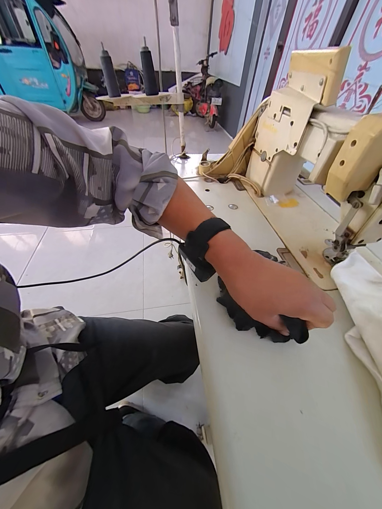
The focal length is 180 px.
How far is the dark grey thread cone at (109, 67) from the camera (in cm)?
59.3
